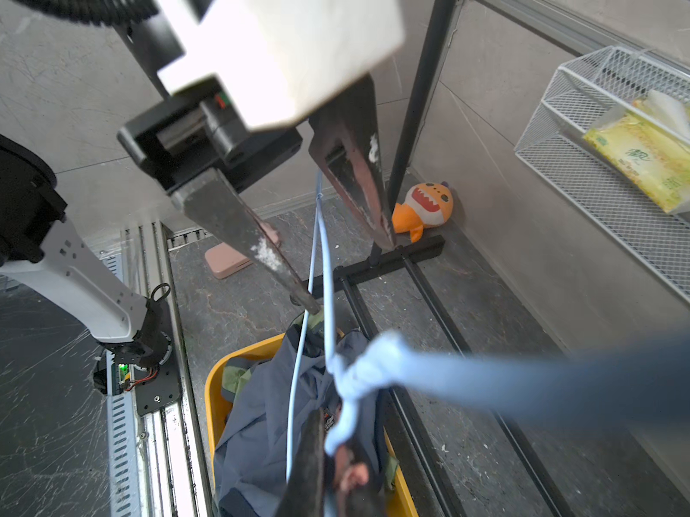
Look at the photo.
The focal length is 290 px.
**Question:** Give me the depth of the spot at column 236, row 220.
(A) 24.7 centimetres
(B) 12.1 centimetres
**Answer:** B

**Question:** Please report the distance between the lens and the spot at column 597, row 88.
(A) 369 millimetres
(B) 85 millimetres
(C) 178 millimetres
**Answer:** A

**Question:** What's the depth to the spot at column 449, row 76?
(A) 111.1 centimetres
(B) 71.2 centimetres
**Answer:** B

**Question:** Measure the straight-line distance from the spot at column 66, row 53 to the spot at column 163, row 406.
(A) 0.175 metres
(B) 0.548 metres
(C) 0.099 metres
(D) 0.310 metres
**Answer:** B

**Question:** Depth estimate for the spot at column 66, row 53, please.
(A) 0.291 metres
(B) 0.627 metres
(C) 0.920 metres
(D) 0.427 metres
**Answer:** D

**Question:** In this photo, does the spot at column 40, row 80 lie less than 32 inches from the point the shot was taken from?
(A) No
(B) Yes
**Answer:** B

